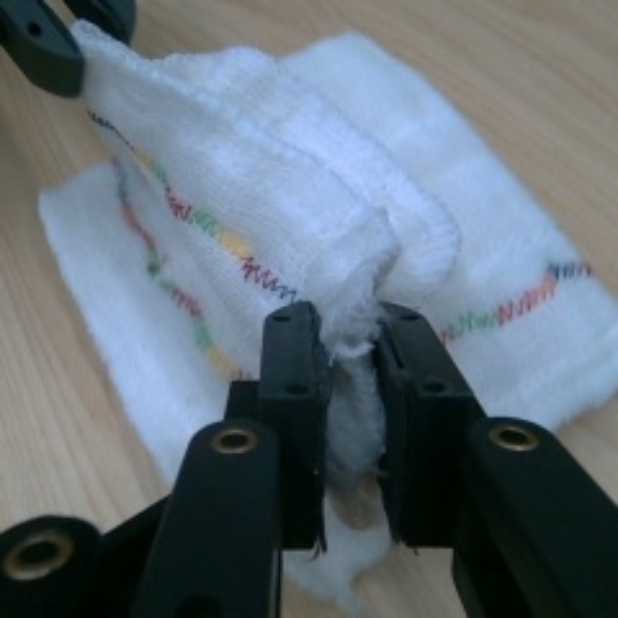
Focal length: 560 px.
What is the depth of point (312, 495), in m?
0.07
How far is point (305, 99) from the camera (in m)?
0.13
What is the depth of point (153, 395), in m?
0.15
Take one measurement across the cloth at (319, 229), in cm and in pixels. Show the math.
True size ≈ 12.2 cm
Edge pixels: (122, 393), (457, 115)
Size in the image = √((457 − 122)² + (393 − 115)²) = 435 px
